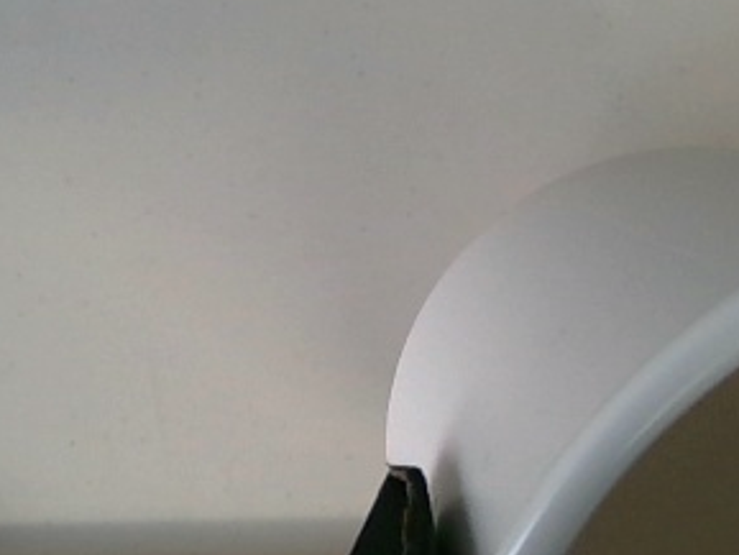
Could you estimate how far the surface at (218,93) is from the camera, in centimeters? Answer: Close to 18 cm.
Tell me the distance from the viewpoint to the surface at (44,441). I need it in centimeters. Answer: Looks like 18 cm.
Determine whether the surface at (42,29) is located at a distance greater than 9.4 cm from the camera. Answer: yep
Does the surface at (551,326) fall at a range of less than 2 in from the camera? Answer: nope
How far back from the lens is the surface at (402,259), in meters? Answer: Close to 0.19 m.
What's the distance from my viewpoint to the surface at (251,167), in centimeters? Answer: I'd say 19 cm.
